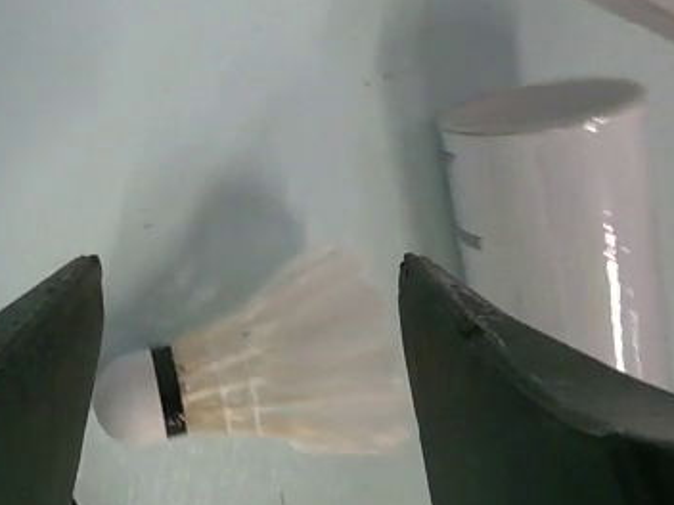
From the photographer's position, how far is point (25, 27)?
187mm

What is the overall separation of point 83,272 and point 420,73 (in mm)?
169

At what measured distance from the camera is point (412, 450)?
0.298 metres

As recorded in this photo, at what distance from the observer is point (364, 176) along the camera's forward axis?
0.261m

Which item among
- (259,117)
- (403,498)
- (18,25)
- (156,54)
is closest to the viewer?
(18,25)

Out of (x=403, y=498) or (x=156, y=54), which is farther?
(x=403, y=498)

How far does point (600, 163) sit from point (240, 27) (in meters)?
0.117

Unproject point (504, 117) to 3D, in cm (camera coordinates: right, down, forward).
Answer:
(5.4, -4.4, 24.6)

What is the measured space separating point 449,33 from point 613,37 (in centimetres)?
9.1

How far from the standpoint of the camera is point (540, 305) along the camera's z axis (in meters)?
0.257

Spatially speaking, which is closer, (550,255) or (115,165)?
(115,165)

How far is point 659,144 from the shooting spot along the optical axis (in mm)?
350

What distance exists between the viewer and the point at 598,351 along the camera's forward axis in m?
0.260

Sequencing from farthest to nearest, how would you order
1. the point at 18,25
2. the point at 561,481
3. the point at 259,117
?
the point at 259,117, the point at 18,25, the point at 561,481

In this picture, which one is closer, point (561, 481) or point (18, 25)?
point (561, 481)

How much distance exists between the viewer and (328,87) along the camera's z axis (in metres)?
0.245

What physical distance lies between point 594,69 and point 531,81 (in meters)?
0.038

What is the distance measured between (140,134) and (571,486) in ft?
0.560

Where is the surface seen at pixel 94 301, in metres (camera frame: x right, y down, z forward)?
(-0.045, 0.009, 0.136)

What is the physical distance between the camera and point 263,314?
22.9 cm

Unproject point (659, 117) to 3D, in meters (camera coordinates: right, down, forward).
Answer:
(0.144, -0.061, 0.347)

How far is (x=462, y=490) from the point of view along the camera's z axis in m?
0.105

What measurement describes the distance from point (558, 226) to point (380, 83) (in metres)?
0.075
